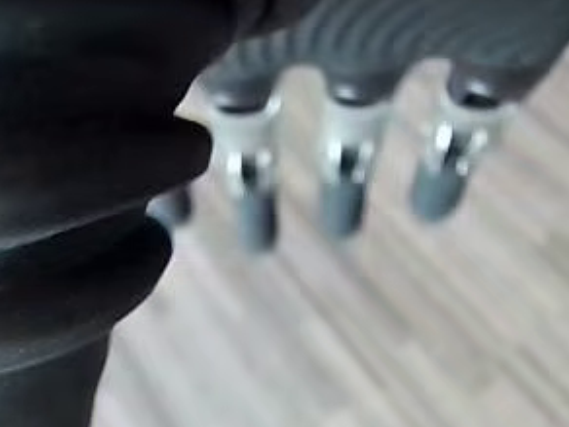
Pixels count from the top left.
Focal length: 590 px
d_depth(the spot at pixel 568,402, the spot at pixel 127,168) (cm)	49.4
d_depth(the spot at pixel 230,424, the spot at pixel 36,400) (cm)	58.3
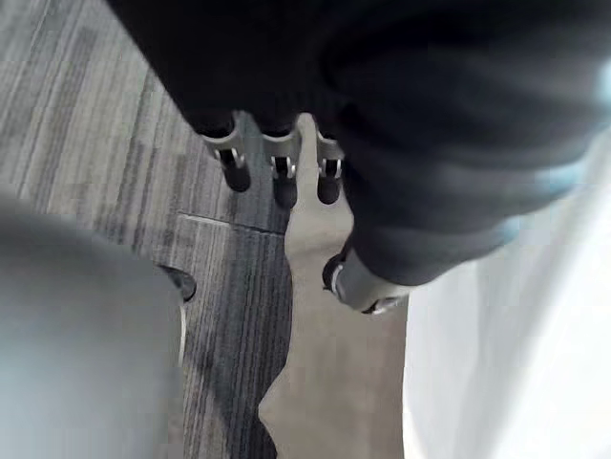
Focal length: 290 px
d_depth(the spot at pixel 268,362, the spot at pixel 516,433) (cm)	41.9
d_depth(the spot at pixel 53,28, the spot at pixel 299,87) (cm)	44.8
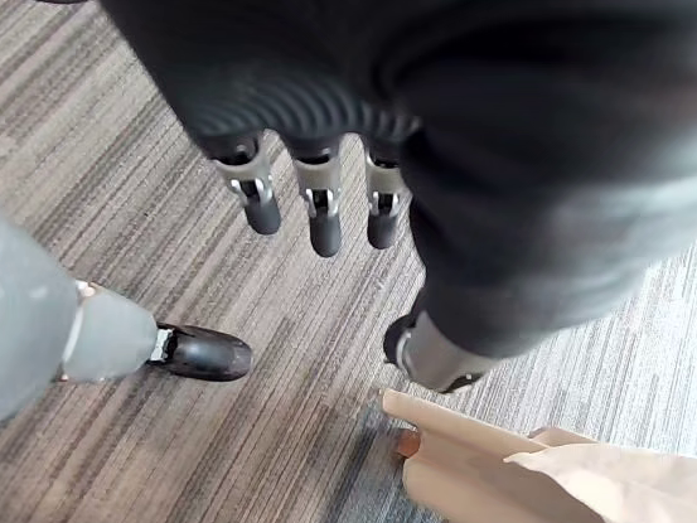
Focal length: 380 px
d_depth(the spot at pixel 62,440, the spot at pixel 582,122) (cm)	40.6
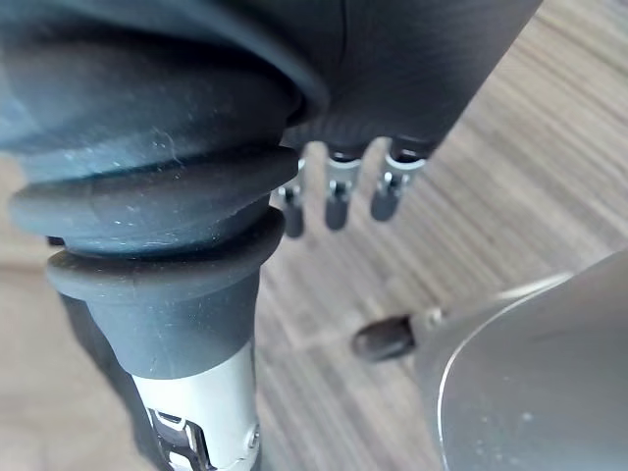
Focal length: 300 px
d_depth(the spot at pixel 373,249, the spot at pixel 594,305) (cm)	47.9
